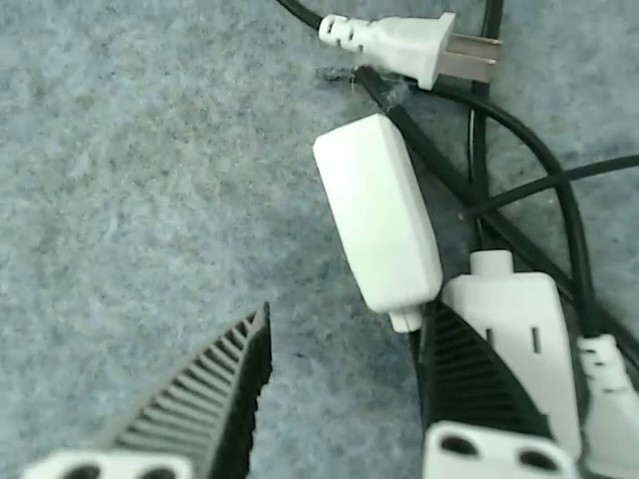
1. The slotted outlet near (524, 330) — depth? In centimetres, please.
Approx. 12.0 centimetres.
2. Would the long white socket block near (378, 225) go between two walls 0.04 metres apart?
Yes.
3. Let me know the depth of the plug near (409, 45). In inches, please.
Approx. 5.0 inches.
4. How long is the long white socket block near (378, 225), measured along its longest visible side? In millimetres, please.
Approx. 58 millimetres.
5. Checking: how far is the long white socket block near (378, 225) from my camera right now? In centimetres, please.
Approx. 11.3 centimetres.
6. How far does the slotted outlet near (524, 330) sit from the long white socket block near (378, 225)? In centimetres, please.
Approx. 4.9 centimetres.
